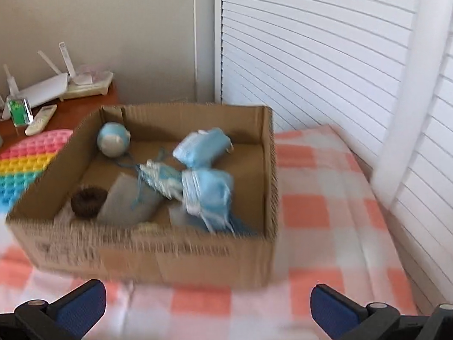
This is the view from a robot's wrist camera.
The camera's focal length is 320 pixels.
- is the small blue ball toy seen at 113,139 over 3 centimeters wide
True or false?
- true
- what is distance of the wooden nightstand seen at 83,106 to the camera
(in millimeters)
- 737 millimeters
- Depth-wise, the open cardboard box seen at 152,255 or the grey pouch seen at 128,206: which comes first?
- the open cardboard box
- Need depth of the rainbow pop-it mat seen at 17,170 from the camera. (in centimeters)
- 43.8 centimeters
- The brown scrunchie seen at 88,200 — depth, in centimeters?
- 35.9 centimeters
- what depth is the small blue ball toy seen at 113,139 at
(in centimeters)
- 41.0 centimeters
